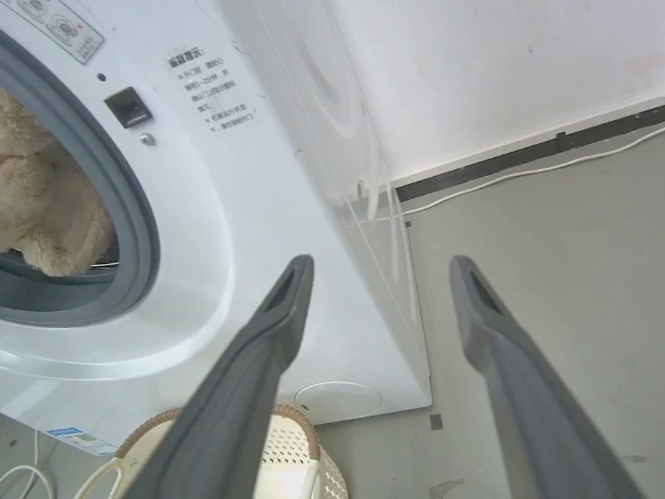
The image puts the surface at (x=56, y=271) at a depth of three hundred seventy-six millimetres.
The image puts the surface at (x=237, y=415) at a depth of sixty-three millimetres.
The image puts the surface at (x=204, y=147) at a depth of two hundred twenty-nine millimetres.
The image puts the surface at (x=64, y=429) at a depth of five hundred sixty-one millimetres.
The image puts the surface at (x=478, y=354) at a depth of eighty-three millimetres.
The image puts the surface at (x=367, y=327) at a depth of three hundred forty millimetres.
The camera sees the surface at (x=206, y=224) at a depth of two hundred ninety-four millimetres.
